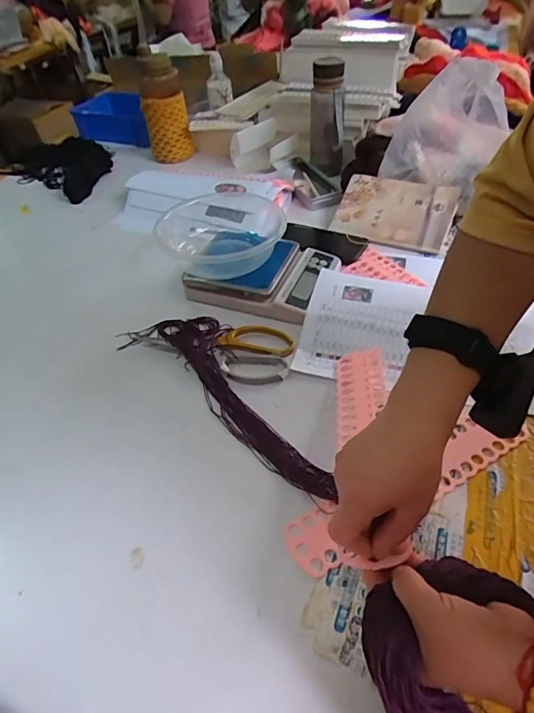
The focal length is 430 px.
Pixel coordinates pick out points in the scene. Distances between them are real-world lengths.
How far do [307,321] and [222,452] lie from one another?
8.85 inches

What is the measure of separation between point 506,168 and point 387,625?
0.329m

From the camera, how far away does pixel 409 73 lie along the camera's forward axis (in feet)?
3.588

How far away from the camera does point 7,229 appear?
0.947m

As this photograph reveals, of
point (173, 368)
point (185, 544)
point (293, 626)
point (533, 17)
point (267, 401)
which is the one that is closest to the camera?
point (293, 626)

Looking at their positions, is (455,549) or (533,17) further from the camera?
(533,17)

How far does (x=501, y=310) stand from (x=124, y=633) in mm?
406

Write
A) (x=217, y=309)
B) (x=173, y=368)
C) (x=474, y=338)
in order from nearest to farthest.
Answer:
(x=474, y=338) → (x=173, y=368) → (x=217, y=309)

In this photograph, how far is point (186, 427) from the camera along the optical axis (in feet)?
1.756

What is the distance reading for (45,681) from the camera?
0.350m

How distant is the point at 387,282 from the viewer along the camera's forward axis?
66.9 centimetres

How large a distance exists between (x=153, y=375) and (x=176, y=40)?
1337 millimetres

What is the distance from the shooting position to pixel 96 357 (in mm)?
616

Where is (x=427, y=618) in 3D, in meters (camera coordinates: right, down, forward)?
(0.102, 0.166, 0.275)

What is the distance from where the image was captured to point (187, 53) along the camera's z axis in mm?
1536

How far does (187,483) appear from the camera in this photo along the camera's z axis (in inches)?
18.99

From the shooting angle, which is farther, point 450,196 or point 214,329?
point 450,196

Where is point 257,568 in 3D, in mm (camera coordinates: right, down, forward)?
(-9, 197, 405)

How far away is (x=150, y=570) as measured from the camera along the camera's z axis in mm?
409

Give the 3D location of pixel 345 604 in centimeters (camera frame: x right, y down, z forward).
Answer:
(6.8, 21.5, 37.6)

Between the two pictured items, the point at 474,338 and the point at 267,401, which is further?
the point at 267,401

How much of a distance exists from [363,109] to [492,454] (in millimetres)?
793

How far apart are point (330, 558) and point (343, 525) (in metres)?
0.115
